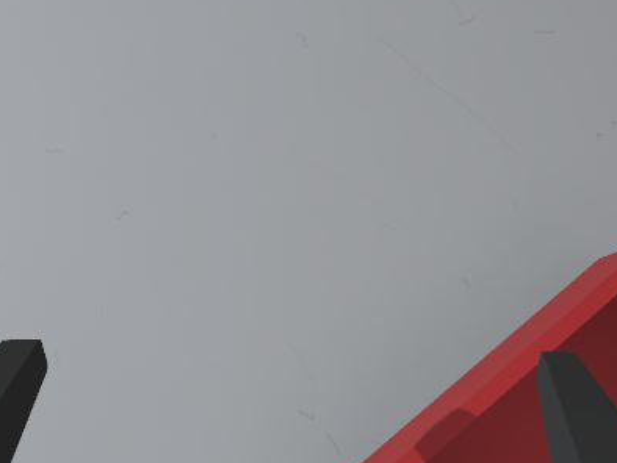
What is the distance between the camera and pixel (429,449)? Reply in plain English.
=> Pixel (429,449) sits about 172 millimeters away.
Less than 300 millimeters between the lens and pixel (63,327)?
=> yes
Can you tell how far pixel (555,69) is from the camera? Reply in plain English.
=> Maybe 225 millimeters.
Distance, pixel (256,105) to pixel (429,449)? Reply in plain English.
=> I get 111 millimeters.
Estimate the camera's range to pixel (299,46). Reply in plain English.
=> I'd say 228 millimeters.
